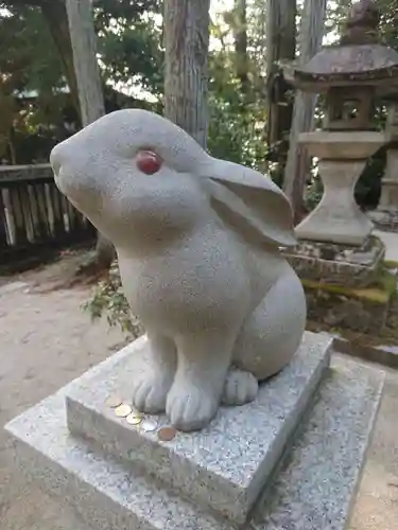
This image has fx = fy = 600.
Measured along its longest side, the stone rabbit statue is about 39.0cm.
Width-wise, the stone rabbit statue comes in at 22.6cm.
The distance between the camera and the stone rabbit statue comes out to 72.8cm.
